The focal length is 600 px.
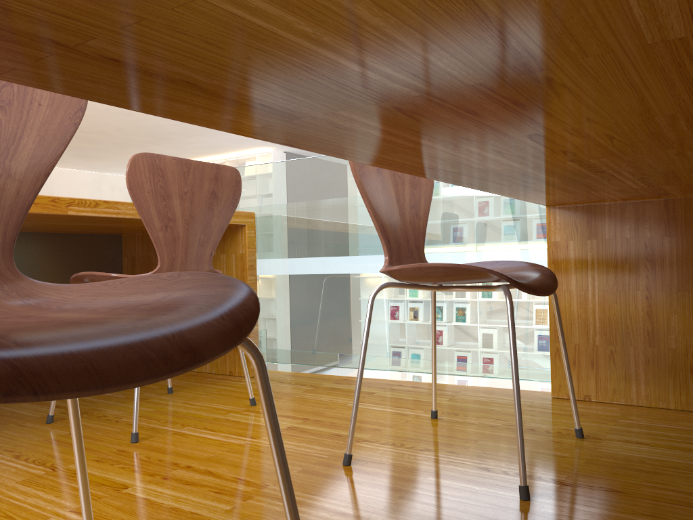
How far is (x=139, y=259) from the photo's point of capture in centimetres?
252

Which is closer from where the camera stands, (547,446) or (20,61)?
(20,61)

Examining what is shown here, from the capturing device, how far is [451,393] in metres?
1.84

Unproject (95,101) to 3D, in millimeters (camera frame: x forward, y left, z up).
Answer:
(531, 222, 140)

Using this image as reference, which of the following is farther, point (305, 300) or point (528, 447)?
point (305, 300)

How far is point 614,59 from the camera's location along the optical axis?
1.50 ft

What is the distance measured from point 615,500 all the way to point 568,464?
18 cm

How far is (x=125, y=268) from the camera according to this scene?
2.57 meters

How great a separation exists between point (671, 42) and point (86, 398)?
75.6 inches

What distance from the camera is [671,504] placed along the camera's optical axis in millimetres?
980

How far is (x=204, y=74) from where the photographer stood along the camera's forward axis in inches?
18.3

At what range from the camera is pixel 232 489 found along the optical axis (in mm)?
1099

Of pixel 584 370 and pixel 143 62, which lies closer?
pixel 143 62

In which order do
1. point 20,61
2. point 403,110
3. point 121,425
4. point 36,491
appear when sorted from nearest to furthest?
point 20,61, point 403,110, point 36,491, point 121,425

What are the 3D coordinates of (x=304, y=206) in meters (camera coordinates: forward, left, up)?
(2.22, 0.16, 0.20)

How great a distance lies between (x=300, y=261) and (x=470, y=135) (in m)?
1.55

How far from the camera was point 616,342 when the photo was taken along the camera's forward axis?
1.64m

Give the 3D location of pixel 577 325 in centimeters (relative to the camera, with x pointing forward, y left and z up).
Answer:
(170, -65, -19)

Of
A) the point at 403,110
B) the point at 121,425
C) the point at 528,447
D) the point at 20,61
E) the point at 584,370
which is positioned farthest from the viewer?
the point at 584,370

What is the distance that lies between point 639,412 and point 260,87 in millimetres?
1450

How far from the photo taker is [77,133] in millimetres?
8834

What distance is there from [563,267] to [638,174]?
0.64 m

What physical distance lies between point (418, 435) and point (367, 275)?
2.58ft
